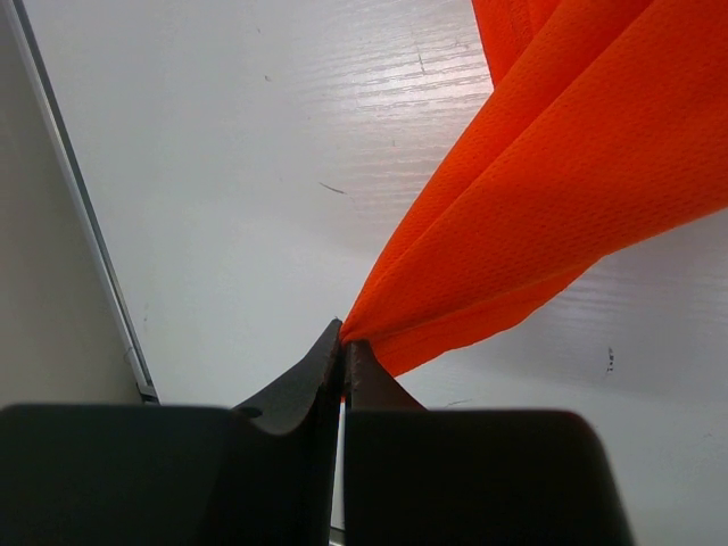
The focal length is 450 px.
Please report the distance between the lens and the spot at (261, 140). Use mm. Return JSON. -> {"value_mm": 219}
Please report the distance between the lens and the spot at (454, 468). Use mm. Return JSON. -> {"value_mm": 31}
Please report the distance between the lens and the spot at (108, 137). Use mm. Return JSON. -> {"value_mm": 258}
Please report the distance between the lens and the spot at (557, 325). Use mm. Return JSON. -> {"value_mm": 198}
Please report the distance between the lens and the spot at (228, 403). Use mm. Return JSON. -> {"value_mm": 311}
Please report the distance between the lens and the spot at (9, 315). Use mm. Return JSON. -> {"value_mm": 310}
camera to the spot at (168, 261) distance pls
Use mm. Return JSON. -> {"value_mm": 278}
